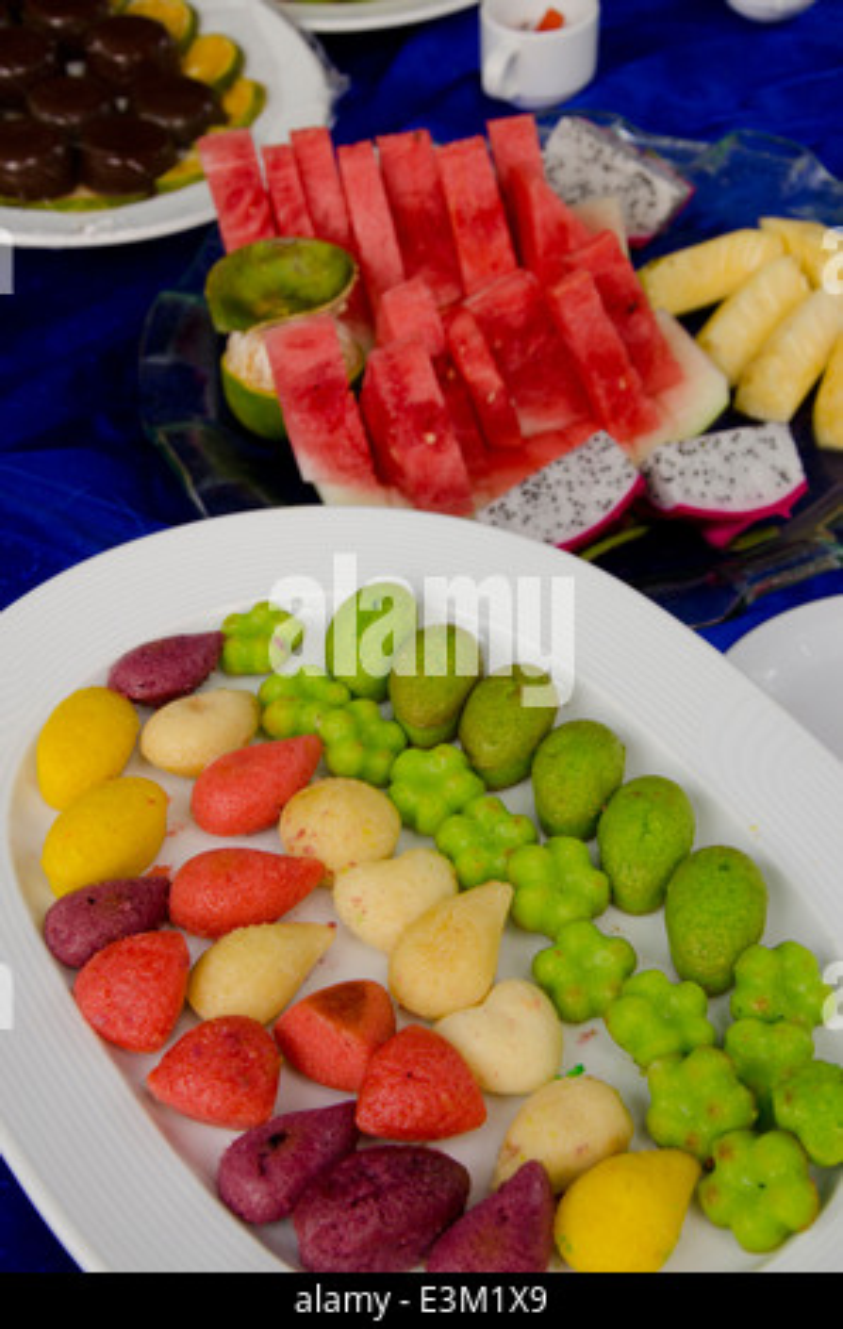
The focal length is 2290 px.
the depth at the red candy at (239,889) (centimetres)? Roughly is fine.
~81 cm.
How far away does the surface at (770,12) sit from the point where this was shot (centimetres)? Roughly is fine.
~128 cm.
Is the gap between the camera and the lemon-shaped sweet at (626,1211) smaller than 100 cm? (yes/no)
Yes.
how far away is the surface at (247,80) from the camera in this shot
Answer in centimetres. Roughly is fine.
~123 cm.
